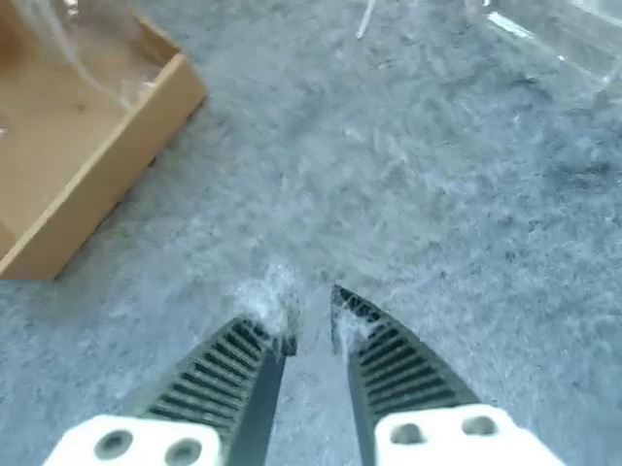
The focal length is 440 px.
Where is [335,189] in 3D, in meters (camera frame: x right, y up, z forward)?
(0.014, 0.025, 0.247)

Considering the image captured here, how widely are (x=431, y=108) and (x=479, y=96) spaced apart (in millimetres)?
27

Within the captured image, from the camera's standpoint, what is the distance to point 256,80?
26.7 centimetres

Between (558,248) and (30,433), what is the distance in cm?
30.4

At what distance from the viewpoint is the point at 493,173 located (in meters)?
0.237

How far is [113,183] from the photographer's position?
25.5 centimetres

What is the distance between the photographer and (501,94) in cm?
24.4

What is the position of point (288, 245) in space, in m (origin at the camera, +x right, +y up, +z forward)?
(-0.013, -0.007, 0.245)

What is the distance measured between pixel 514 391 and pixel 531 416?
0.042ft

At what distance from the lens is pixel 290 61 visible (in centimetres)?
26.6

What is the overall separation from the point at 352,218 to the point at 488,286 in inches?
3.11

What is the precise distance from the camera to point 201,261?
25.1cm

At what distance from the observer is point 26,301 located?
0.262 meters

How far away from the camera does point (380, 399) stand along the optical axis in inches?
3.51

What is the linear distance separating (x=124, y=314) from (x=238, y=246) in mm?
76

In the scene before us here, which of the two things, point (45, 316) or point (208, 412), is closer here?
point (208, 412)

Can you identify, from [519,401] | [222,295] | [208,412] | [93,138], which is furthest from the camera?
[93,138]

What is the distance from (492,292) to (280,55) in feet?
0.599

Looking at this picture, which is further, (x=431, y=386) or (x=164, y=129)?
(x=164, y=129)

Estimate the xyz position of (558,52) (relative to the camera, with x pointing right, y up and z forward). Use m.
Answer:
(0.137, 0.100, 0.243)

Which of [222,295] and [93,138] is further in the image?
[93,138]

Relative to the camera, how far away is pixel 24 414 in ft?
0.817

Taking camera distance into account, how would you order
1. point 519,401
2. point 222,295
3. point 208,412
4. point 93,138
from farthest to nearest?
point 93,138 → point 222,295 → point 519,401 → point 208,412
